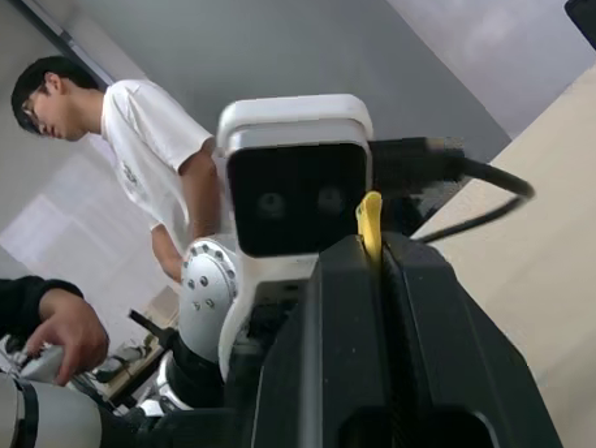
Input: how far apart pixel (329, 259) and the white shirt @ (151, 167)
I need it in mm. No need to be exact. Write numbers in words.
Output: one thousand two hundred forty-eight millimetres
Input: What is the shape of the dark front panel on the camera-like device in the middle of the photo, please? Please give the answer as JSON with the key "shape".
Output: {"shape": "rounded square"}
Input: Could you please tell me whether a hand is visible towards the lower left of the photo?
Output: Yes, a hand is visible towards the lower left.
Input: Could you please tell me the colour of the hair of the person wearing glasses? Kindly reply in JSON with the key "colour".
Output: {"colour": "black"}
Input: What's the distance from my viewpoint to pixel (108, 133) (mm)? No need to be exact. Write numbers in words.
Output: one thousand two hundred ninety-five millimetres
